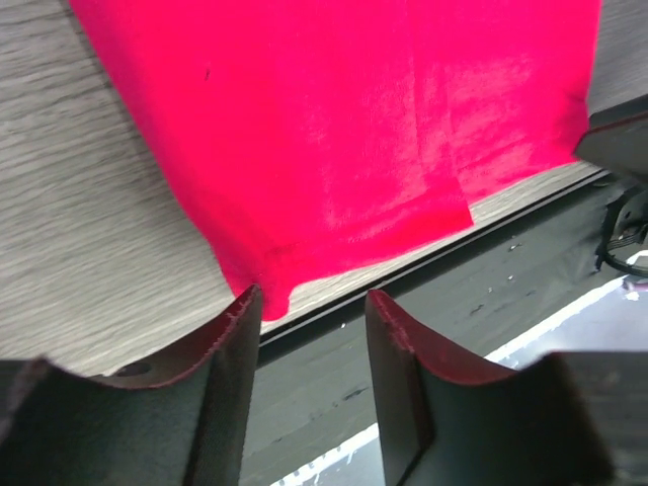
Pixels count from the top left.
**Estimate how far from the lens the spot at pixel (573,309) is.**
33.9 cm

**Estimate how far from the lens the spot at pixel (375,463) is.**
31.1 cm

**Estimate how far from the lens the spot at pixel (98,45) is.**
10.6 cm

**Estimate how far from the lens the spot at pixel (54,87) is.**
10.7 cm

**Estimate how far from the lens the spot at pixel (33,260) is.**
12.7 cm

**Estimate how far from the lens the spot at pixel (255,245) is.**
15.3 cm

